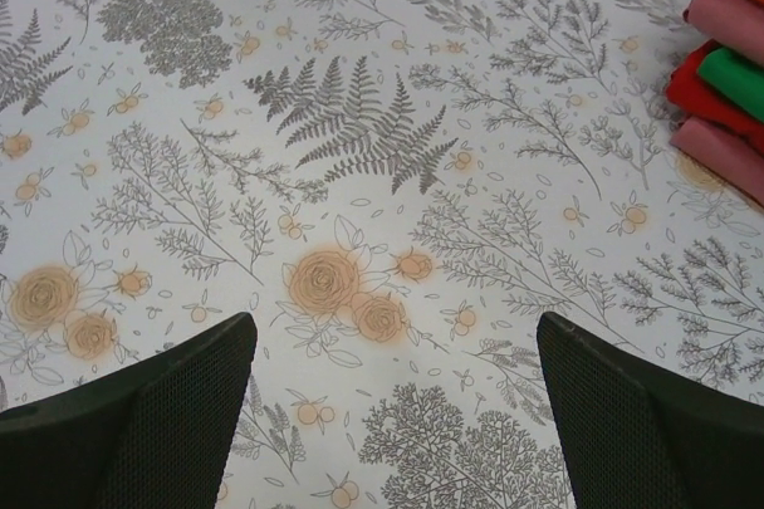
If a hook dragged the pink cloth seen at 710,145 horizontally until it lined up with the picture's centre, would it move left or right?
Left
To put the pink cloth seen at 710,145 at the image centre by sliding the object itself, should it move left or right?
Left
